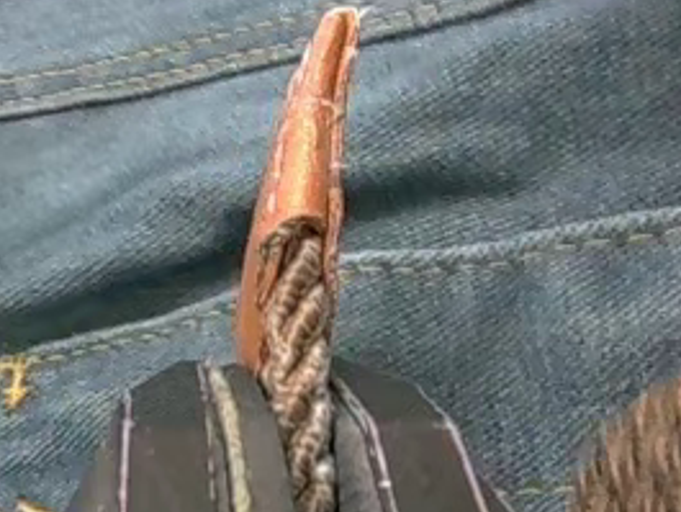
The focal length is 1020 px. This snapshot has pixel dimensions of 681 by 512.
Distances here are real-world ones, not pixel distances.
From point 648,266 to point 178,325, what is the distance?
5.4 cm

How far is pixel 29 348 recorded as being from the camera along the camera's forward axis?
0.131 m

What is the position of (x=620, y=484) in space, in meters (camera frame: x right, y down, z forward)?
(0.022, 0.018, 0.081)

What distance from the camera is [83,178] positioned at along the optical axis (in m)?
0.148

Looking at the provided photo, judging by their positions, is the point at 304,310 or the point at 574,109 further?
the point at 574,109

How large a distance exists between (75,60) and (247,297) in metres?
0.098

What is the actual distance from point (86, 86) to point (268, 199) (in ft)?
0.295

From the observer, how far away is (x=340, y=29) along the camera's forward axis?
0.323ft

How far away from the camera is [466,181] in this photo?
0.419ft

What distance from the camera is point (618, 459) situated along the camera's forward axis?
0.084 metres

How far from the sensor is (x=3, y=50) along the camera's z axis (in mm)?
174

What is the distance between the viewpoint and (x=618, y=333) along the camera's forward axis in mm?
112

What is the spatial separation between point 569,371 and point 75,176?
7.8 centimetres

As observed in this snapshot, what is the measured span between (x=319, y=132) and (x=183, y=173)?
0.052 m

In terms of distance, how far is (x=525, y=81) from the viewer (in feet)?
0.436

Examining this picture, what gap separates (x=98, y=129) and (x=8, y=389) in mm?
48

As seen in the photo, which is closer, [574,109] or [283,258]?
[283,258]

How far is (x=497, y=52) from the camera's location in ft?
0.448

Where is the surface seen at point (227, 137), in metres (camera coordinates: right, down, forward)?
(-0.016, -0.016, 0.143)

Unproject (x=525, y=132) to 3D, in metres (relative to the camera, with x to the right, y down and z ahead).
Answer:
(0.022, -0.015, 0.129)
